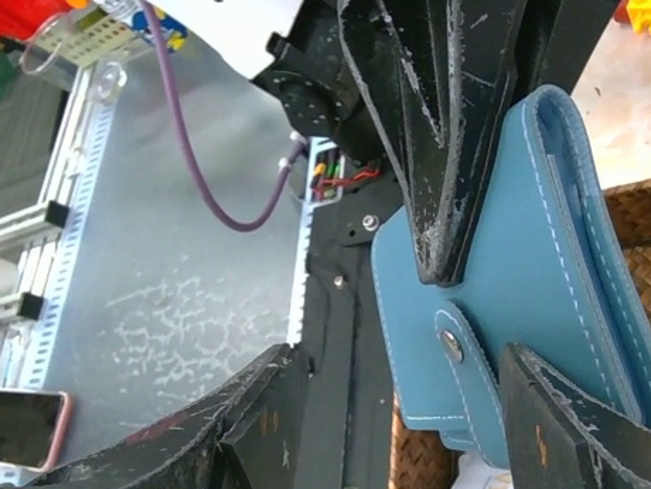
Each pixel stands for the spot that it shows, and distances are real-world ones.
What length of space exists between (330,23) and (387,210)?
0.149 m

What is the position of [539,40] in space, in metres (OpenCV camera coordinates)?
(0.048, -0.045, 0.132)

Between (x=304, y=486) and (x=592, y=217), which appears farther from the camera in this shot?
(x=304, y=486)

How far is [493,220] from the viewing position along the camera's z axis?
0.452 ft

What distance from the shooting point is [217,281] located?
59.5 cm

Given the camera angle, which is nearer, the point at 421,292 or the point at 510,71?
the point at 510,71

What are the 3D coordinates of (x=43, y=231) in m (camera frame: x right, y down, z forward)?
(-0.343, -0.014, 0.812)

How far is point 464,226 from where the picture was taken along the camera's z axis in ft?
0.474

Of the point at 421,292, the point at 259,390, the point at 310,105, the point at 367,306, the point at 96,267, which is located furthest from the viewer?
the point at 96,267

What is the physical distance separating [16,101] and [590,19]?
3.639 m

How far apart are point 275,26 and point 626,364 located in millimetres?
346

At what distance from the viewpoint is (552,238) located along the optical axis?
0.118 m

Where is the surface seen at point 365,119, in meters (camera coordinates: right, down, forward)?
(0.032, -0.092, 0.460)

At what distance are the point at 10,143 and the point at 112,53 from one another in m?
2.572

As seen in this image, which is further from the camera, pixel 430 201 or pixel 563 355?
pixel 430 201

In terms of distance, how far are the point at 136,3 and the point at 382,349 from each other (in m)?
0.526

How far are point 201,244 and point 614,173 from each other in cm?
39.7

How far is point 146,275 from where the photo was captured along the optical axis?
664mm

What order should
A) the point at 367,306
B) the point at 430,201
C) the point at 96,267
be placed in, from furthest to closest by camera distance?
the point at 96,267, the point at 367,306, the point at 430,201

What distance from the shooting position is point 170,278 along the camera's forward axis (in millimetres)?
637

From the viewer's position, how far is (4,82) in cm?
350.5

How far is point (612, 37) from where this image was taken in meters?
0.436

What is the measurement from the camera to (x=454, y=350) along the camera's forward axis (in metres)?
0.150
